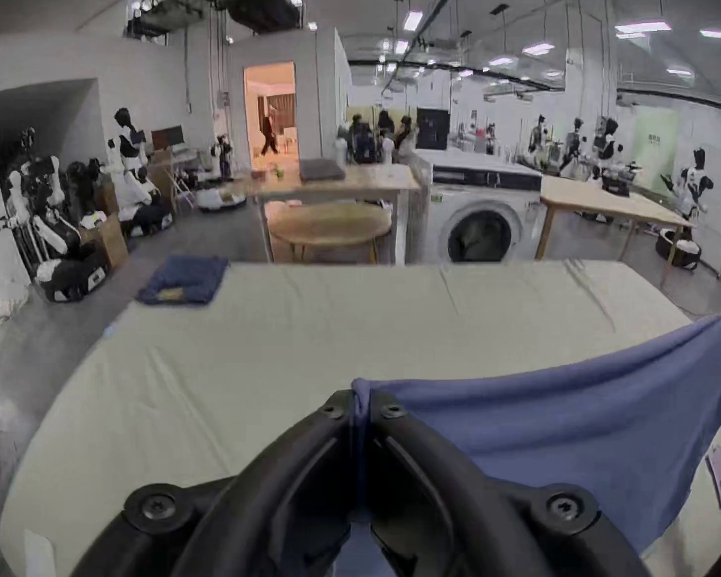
the spot at (178, 222) range from camera: 3.06 meters
the spot at (118, 173) distance from the spot at (299, 142): 3.91 meters
which farther the spot at (299, 142) vs the spot at (574, 126): the spot at (299, 142)
sensor-to-spot at (312, 121) distance: 5.14 meters
